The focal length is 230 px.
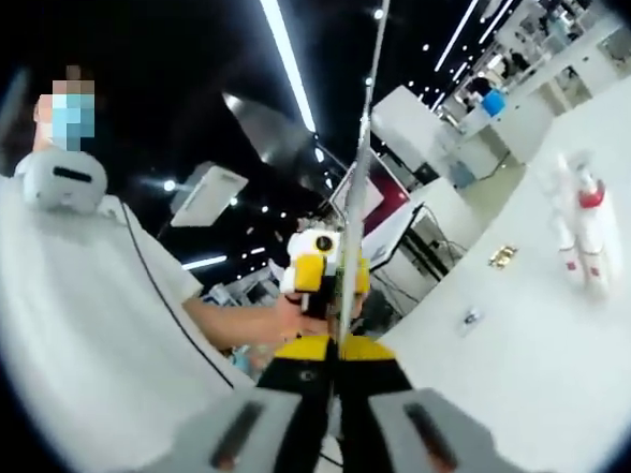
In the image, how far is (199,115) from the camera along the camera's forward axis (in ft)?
6.742

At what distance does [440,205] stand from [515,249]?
70.47 inches

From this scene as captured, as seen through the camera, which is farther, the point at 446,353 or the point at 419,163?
the point at 419,163

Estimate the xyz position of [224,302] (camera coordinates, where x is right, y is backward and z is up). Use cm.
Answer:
(-218.0, -490.2, -157.4)

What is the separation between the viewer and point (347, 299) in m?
0.104

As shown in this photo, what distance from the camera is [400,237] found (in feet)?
1.824

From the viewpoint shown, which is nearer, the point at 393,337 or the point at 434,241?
the point at 393,337

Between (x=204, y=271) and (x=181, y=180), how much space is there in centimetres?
282.1

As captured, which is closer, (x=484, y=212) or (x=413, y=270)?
(x=413, y=270)

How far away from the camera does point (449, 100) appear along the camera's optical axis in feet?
12.604

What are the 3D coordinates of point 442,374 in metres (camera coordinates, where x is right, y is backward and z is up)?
(0.202, -0.272, -0.228)

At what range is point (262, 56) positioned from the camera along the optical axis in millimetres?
1873

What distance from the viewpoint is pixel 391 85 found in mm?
3996

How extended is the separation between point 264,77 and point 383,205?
2.483 meters

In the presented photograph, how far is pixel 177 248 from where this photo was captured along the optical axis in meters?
3.784

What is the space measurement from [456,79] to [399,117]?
2233mm

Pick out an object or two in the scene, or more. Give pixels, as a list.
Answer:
- white table (533,349)
- white shirt (73,306)

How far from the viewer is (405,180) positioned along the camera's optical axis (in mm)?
5046
